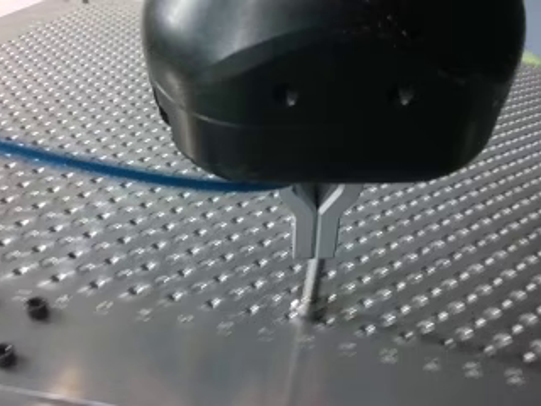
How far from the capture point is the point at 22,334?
233mm

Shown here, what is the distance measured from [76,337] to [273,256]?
0.117m

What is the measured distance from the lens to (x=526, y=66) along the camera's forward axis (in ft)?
2.544

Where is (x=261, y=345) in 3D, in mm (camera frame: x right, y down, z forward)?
(-4, 68, 243)

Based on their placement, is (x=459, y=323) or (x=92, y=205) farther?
(x=92, y=205)

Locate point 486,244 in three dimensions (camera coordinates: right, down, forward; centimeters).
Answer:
(14.2, 2.7, 33.8)

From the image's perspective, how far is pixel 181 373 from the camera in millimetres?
225

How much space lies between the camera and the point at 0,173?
0.346m

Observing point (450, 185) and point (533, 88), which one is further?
point (533, 88)

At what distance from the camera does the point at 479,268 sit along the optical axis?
1.040ft

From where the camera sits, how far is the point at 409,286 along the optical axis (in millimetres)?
291

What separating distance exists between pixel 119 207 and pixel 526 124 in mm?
445

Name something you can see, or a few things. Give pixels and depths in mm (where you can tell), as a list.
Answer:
- blue cable (38, 156)
- perforated table (501, 254): 334 mm

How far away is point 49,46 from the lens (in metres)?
0.581

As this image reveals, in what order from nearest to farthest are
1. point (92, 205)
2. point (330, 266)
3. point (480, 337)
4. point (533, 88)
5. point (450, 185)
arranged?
point (480, 337), point (330, 266), point (92, 205), point (450, 185), point (533, 88)

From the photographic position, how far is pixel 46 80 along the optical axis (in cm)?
49.6

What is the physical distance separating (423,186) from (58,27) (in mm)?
496

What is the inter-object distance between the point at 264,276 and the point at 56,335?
0.109m
